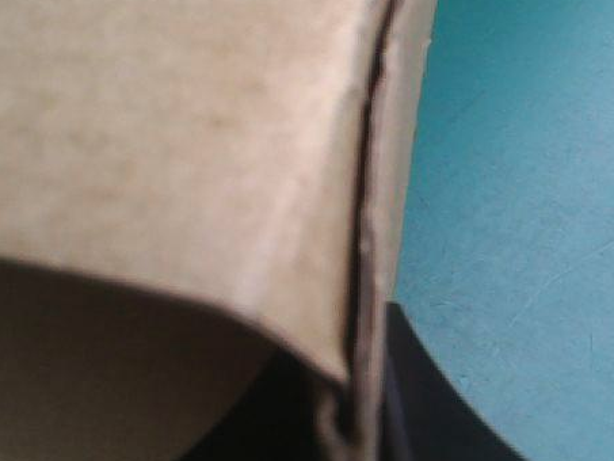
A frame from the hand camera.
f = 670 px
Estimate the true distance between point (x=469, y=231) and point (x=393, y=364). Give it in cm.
17.0
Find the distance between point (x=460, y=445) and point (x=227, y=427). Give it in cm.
2.7
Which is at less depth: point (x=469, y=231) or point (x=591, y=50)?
point (x=469, y=231)
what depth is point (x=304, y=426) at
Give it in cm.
8.2
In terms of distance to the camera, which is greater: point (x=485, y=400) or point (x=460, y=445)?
point (x=485, y=400)
